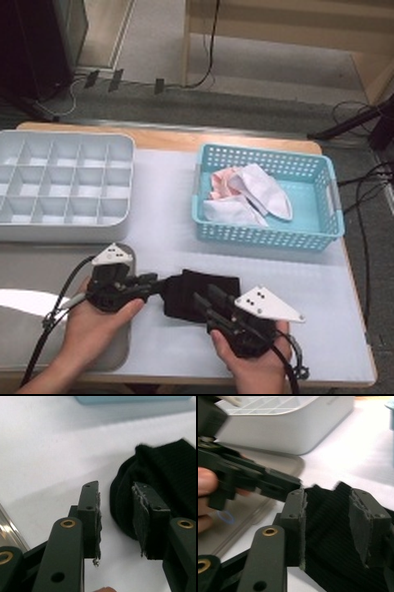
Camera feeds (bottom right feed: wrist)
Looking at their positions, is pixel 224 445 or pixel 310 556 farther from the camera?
pixel 224 445

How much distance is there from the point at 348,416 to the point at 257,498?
27.0 centimetres

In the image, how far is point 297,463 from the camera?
295 mm

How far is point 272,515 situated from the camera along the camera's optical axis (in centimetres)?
22.9

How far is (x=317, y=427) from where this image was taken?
0.997 ft

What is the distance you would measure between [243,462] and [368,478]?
6.08 inches

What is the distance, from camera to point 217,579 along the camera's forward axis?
2.22 inches

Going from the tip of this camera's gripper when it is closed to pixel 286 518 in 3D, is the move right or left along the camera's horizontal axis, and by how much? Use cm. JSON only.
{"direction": "left", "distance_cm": 2.4}

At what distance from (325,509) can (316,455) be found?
5.41 inches

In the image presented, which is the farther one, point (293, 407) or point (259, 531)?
point (293, 407)

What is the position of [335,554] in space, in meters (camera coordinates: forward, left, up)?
(0.160, -0.037, -0.056)

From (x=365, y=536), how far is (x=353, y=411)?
0.39 m

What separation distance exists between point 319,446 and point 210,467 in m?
0.21

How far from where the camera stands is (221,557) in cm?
20.8

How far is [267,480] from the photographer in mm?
177

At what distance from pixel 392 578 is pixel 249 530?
0.604 feet

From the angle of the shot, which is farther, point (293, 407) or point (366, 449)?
point (293, 407)

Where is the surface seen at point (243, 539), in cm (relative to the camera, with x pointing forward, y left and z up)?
(21.7, 6.2, -5.4)

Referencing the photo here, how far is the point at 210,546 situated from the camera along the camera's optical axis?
21.9 centimetres

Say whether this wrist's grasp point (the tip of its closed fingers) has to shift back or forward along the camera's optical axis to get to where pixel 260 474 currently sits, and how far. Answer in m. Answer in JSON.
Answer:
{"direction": "forward", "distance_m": 0.063}

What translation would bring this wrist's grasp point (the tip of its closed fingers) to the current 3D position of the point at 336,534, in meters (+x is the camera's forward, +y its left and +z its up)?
(0.063, -0.020, -0.034)

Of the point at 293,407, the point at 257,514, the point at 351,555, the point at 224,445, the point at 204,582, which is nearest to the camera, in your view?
the point at 204,582

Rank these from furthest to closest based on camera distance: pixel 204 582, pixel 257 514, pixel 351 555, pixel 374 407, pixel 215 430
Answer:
pixel 374 407, pixel 257 514, pixel 215 430, pixel 351 555, pixel 204 582

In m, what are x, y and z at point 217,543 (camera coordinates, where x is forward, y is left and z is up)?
(0.219, 0.092, -0.058)

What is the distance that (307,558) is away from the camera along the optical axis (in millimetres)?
168

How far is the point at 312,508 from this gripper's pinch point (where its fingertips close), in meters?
0.09

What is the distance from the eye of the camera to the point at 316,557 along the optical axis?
166 millimetres
